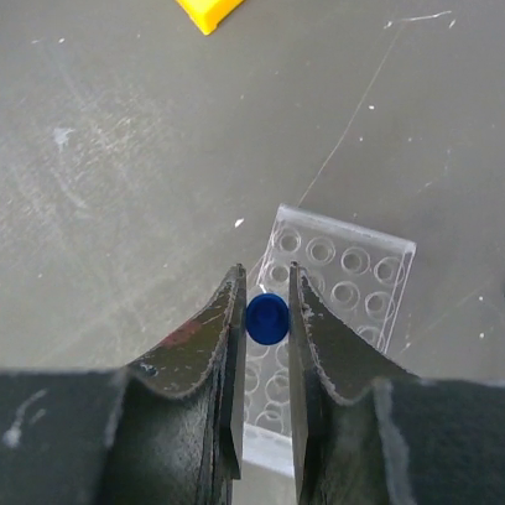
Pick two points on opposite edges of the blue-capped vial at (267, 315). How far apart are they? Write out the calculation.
Real size ≈ 1.4 cm
Edge pixels: (267, 293), (267, 345)
Size in the image = 345 − 293 = 52 px
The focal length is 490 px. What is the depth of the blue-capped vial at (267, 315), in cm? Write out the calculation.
Depth = focal length × real size ÷ size in the image = 490 × 1.4 ÷ 52 = 13.2 cm
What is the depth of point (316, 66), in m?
0.301
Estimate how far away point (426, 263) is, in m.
0.285
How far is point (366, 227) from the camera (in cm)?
28.9
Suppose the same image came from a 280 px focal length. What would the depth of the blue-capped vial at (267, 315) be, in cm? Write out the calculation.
Depth = focal length × real size ÷ size in the image = 280 × 1.4 ÷ 52 = 7.5 cm
